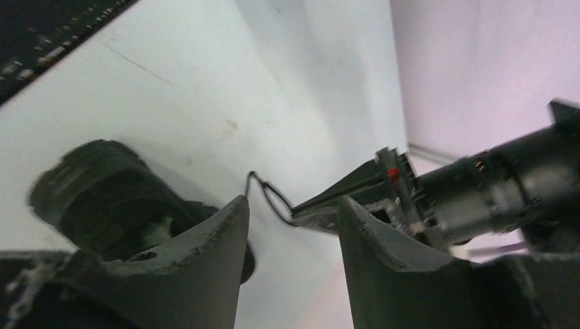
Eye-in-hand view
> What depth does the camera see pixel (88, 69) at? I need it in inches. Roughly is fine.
About 10 in
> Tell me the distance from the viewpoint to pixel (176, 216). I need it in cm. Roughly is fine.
About 26 cm
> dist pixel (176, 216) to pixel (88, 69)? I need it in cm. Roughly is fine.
About 15 cm
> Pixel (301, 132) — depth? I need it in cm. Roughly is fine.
About 48 cm
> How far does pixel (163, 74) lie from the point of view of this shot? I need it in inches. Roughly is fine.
About 12 in
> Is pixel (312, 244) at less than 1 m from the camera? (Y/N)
Y
